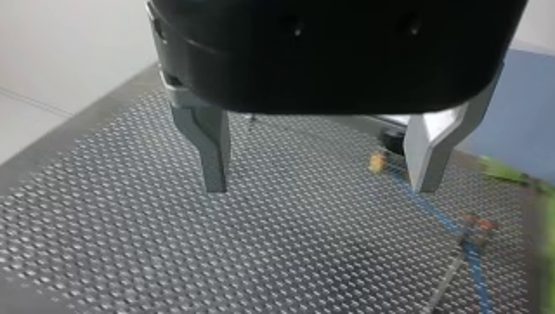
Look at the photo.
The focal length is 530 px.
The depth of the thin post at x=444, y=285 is 712 mm.
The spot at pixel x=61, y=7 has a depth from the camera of 1770 mm.
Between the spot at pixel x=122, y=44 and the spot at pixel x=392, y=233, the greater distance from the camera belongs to the spot at pixel x=122, y=44.
